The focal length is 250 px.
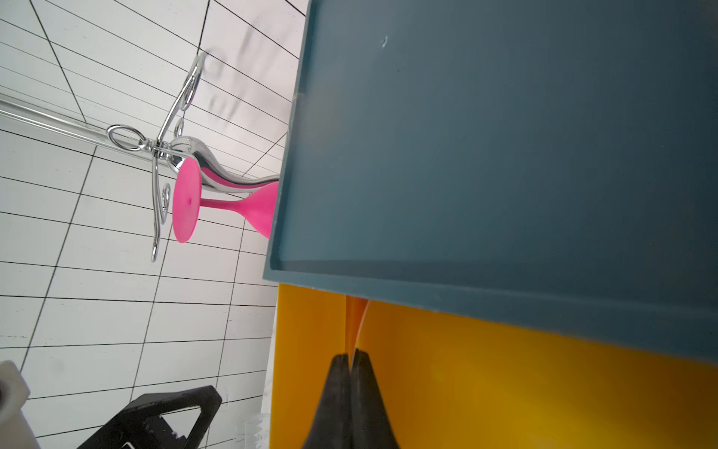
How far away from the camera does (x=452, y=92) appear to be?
0.216 feet

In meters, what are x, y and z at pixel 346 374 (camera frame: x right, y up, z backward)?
(-0.001, -0.044, -0.079)

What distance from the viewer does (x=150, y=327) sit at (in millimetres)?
567

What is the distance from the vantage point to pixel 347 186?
3.95 inches

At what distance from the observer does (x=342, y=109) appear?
0.121 m

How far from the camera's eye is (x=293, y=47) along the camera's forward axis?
304mm

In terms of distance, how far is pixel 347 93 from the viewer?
12.0cm

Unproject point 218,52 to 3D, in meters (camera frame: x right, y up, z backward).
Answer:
(-0.173, 0.210, -0.329)

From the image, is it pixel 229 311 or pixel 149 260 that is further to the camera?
pixel 229 311

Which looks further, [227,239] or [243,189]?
[227,239]

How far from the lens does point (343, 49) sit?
137 mm

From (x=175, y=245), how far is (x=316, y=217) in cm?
65.4

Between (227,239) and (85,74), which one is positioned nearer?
(85,74)

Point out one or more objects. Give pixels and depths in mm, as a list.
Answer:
- pink goblet (233, 205): 269 mm
- postcards (355, 326): 168 mm

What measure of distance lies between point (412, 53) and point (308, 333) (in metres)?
0.158

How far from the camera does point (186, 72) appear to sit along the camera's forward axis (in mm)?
364

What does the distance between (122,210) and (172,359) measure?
0.338m
